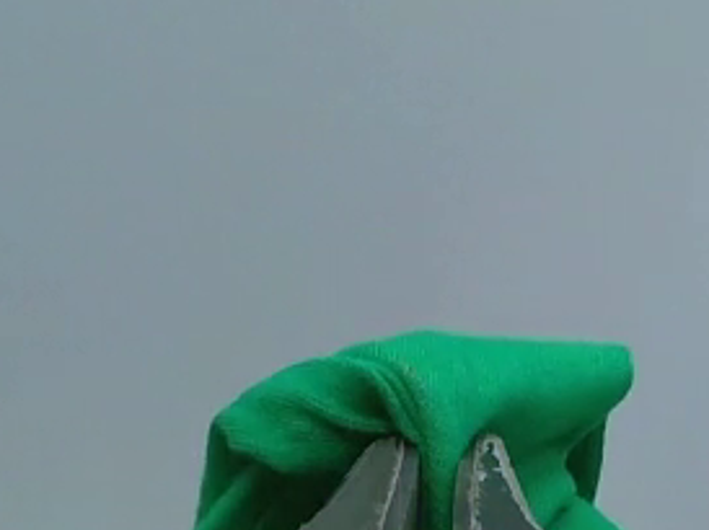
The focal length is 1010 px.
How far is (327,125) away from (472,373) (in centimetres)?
50.3

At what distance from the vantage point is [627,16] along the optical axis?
0.706 metres

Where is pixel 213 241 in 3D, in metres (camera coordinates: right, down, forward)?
(-0.084, -0.014, 0.631)

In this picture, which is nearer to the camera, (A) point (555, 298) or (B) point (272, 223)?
(B) point (272, 223)

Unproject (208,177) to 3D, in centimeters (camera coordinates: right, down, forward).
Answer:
(-8.4, -5.2, 61.5)

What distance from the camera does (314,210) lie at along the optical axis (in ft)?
2.142

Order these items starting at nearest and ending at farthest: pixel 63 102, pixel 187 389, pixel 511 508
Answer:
pixel 511 508, pixel 63 102, pixel 187 389

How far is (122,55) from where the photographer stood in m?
0.570

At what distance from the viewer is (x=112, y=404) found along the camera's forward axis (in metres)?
0.643

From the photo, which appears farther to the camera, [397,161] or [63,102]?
[397,161]

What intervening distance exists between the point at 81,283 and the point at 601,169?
0.377 meters

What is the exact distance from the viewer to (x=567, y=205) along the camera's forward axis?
742 millimetres

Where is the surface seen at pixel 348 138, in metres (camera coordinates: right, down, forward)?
(-0.003, -0.080, 0.645)

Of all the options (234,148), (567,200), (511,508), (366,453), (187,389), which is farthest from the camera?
(567,200)

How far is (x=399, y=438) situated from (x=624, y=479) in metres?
0.807

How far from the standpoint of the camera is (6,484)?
2.069ft

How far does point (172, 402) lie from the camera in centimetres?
65.9

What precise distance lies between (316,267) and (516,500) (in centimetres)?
56.3

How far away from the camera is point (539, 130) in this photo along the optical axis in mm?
707

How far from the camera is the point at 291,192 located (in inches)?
25.28

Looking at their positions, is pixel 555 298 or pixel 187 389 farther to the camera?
pixel 555 298

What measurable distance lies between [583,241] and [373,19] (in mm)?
251

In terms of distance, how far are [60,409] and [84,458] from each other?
3.9cm
